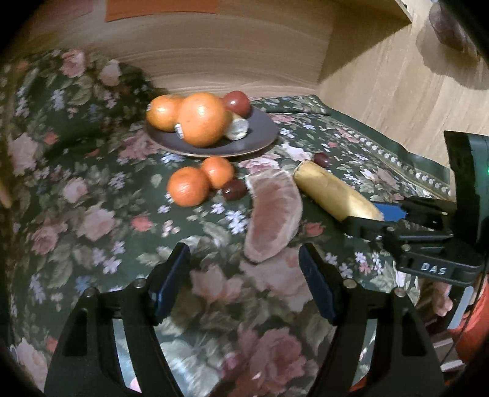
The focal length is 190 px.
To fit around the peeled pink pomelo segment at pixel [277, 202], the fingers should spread 4.2 cm.
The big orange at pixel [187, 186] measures 3.6 cm across.
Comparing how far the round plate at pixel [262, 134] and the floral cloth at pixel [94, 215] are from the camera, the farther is the round plate.
